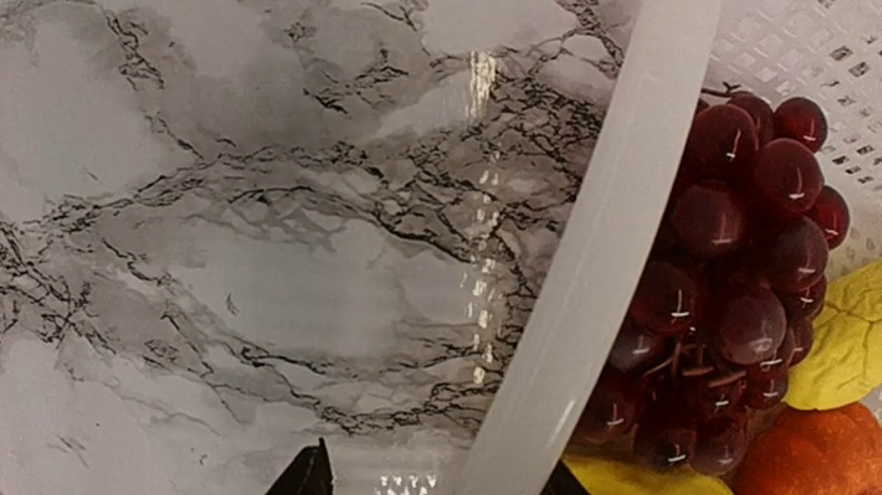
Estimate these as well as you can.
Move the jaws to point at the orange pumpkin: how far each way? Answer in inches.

right by 5.5 and down by 2.1

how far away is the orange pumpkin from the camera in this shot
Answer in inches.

4.8

